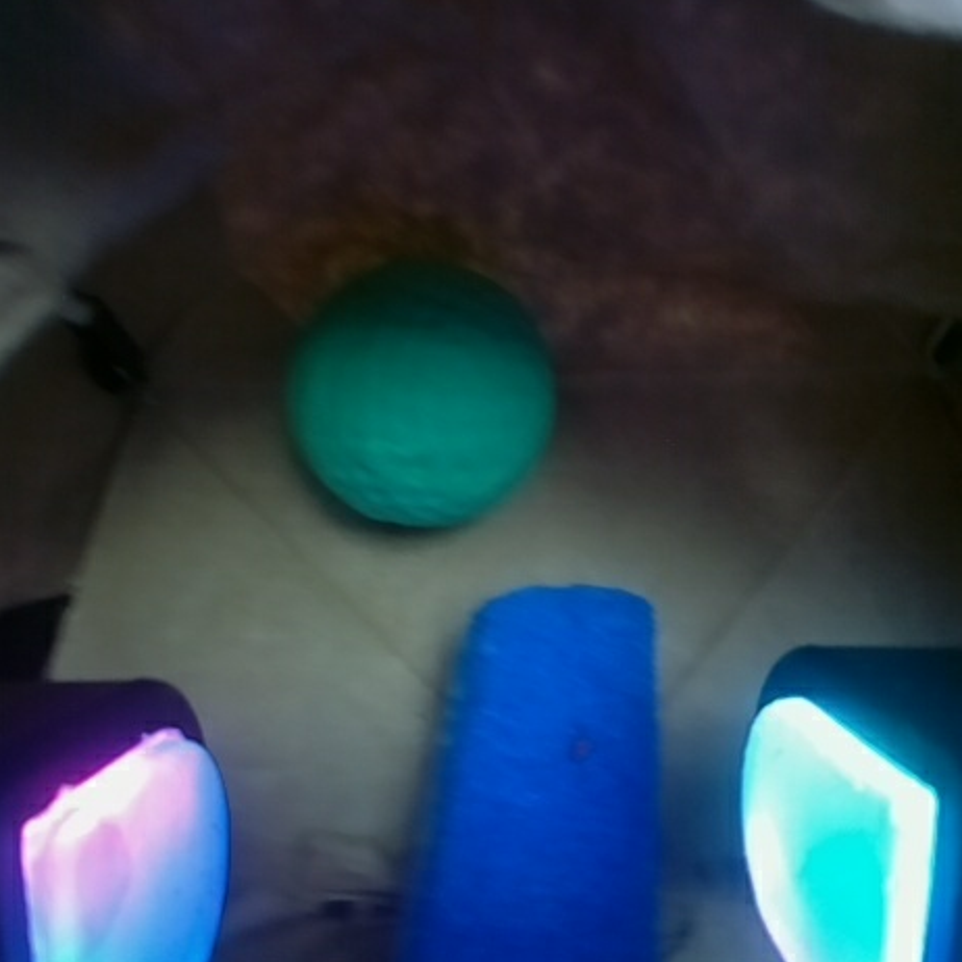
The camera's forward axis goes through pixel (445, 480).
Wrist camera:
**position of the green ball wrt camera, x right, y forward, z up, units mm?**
-3, 92, 12

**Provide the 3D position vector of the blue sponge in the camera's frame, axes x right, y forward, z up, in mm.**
11, 77, -35

